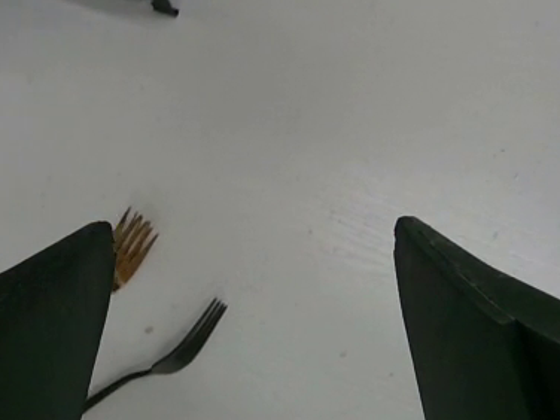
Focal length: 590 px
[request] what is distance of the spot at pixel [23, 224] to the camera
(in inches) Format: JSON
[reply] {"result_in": 16.5}
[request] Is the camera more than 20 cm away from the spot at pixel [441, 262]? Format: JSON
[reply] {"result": false}
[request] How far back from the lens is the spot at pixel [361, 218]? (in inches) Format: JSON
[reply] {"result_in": 16.0}
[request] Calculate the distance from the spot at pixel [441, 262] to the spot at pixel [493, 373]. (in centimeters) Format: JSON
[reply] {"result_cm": 2.9}
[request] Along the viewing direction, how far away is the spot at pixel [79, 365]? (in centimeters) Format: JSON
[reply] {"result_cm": 12.4}
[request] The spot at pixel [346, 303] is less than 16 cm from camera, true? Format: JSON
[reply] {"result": false}
